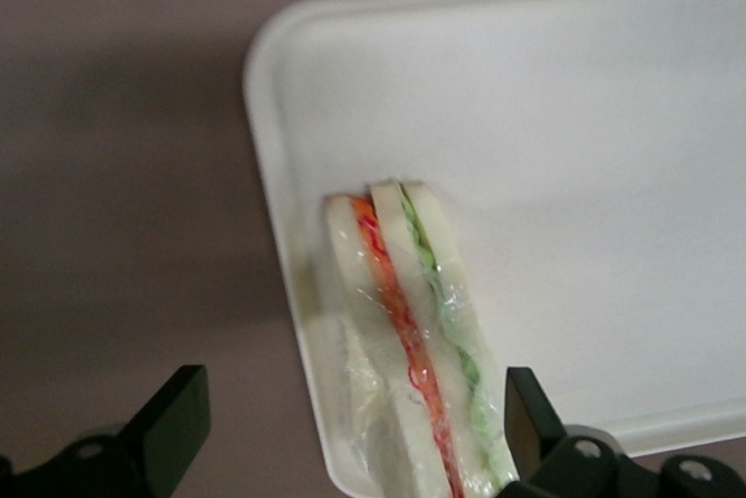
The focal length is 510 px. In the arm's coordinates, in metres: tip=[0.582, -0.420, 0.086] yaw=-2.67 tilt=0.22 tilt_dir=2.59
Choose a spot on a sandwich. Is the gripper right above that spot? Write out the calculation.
Sandwich: pixel (415, 350)
Going straight down, the gripper lands at: (355, 304)
Error right in the image ≈ 0.023 m
Error up in the image ≈ -0.015 m
Image right, in the arm's axes = (cos(yaw), sin(yaw)) = (cos(-2.67), sin(-2.67)) = (-0.891, -0.454)
Image up, in the arm's axes = (-sin(yaw), cos(yaw)) = (0.454, -0.891)
Move = error right × image right + error up × image up = 0.023 × (-0.891, -0.454) + (-0.015) × (0.454, -0.891) = (-0.027, 0.003) m
New position = tip + move = (0.582, -0.420) + (-0.027, 0.003) = (0.555, -0.417) m
Distance to move = √((-0.027)² + 0.003²) = 0.027 m
Lined up (within 0.02 m)? 0.027 ≥ 0.02, so no
